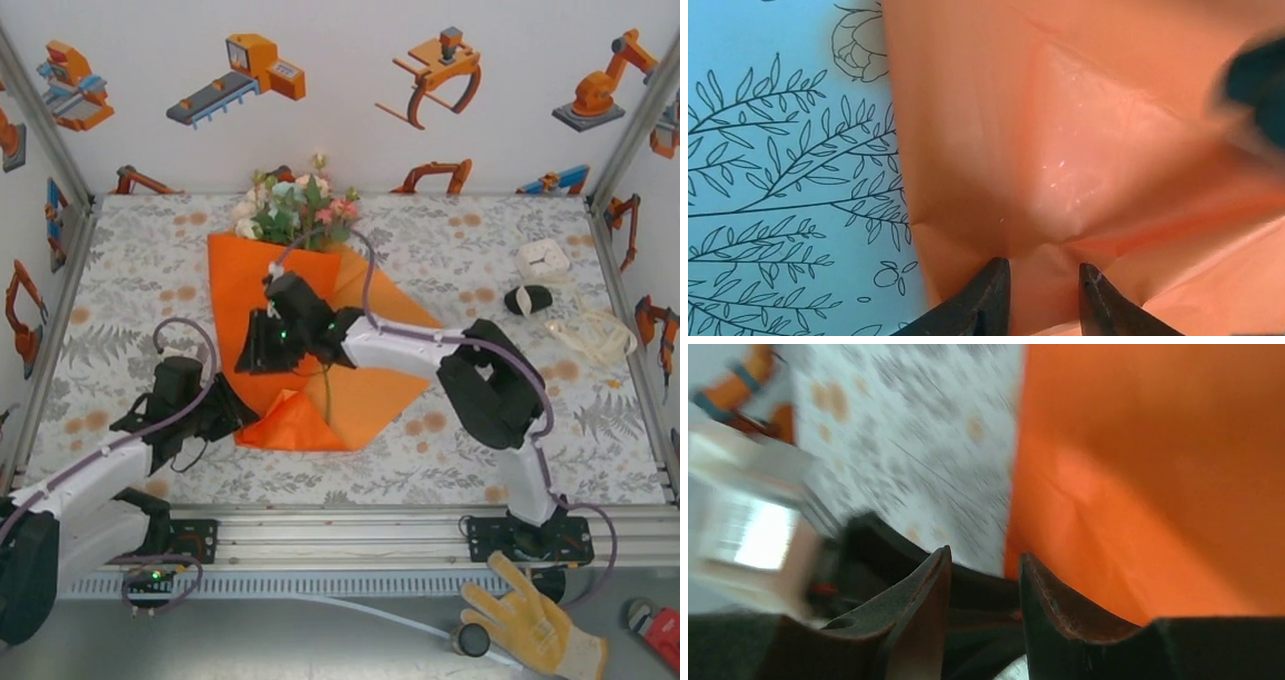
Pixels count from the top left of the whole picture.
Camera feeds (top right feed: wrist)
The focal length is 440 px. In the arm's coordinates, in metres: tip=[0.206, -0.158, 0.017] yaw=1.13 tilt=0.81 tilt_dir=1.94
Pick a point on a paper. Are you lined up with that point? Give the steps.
Paper: at (1131, 80)
Where the gripper would land if lowered vertically: (1039, 267)
Error right in the picture ~ 0.039 m
Error up in the picture ~ 0.061 m
Picture right, in the arm's axes = (cos(yaw), sin(yaw)) = (cos(1.13), sin(1.13)) = (0.427, 0.904)
Picture up, in the arm's axes = (-sin(yaw), cos(yaw)) = (-0.904, 0.427)
Move = error right * picture right + error up * picture up = 0.039 * (0.427, 0.904) + 0.061 * (-0.904, 0.427) = (-0.038, 0.061) m
Goal = tip + move = (0.206, -0.158) + (-0.038, 0.061) = (0.168, -0.097) m
Distance to move = sqrt((-0.038)**2 + 0.061**2) = 0.072 m
Lined up (within 0.02 m)? 0.072 >= 0.02, so no
